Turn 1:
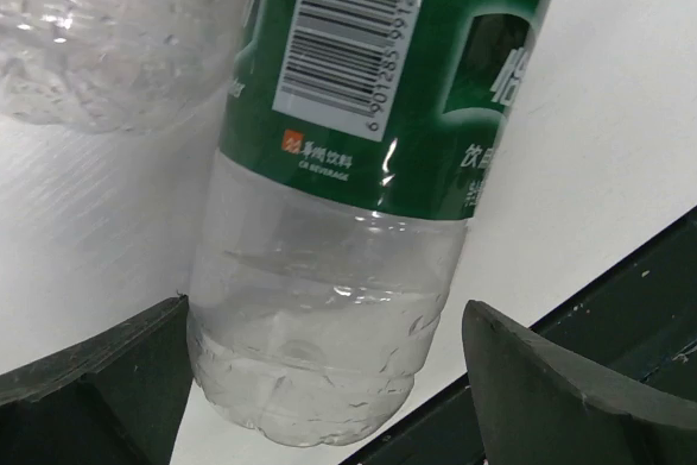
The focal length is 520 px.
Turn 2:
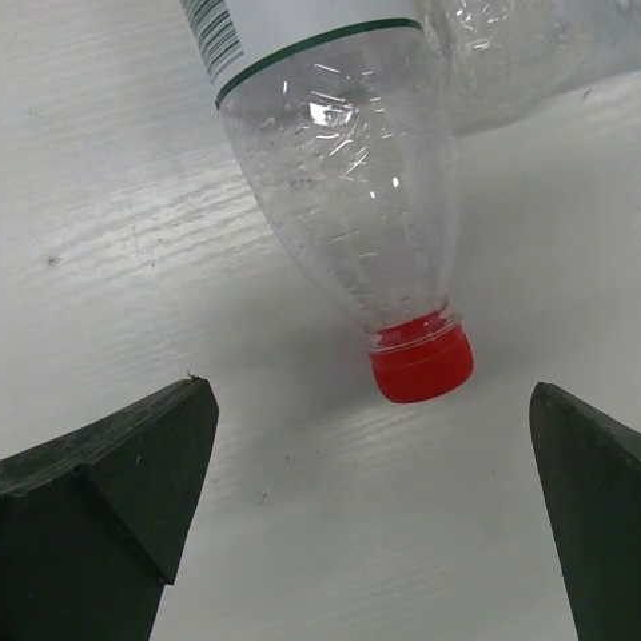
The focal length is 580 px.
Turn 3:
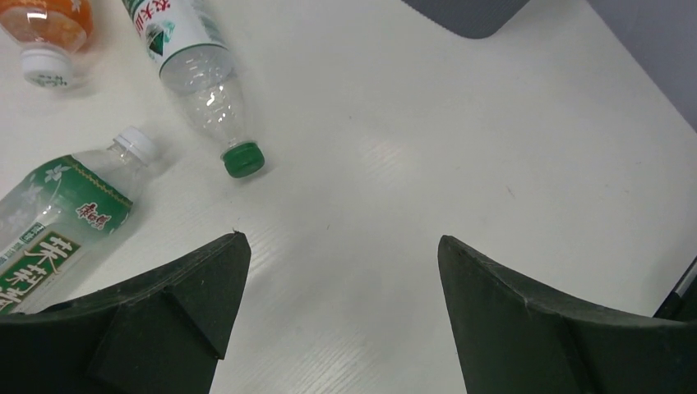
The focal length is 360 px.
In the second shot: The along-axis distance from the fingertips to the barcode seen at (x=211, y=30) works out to 71 millimeters.
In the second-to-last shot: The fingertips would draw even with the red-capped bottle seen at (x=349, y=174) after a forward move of 51 millimeters.
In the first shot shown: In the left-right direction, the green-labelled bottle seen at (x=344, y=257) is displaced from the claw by 5 millimeters to the right.
